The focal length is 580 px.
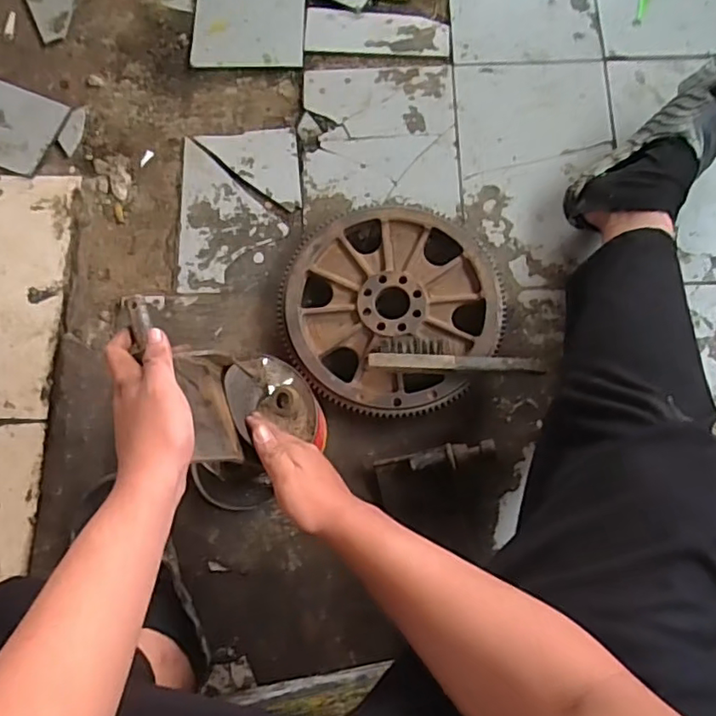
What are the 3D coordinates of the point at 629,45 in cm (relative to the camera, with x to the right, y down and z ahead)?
(41.5, -47.7, 88.1)

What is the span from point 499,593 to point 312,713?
11.78 inches

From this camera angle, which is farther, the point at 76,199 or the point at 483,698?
the point at 76,199

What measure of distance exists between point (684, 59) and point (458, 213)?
1.395 ft

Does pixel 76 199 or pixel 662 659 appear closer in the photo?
pixel 662 659

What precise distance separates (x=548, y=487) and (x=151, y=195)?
2.321 feet

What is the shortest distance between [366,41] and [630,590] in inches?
33.69

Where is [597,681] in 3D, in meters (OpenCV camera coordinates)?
(0.154, 0.209, 0.369)

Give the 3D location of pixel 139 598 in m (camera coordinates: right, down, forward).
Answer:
(-0.152, 0.168, 0.404)

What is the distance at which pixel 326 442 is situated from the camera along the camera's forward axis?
0.801m

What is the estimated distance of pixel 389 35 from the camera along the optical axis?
3.023 ft

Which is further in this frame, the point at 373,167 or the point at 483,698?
the point at 373,167

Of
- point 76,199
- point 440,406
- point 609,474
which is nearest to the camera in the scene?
point 609,474

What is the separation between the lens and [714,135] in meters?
0.770

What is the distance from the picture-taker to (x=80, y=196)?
88.9 centimetres

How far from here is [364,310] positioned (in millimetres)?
805

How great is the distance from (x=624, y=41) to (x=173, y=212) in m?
0.738

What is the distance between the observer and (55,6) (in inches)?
36.67

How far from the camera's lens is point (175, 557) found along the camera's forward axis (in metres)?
0.767

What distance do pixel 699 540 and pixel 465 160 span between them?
2.034 feet

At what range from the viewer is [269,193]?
0.883 meters

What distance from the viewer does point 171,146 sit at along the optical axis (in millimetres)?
904

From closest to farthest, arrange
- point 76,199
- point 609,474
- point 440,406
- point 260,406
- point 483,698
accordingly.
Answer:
point 483,698
point 609,474
point 260,406
point 440,406
point 76,199
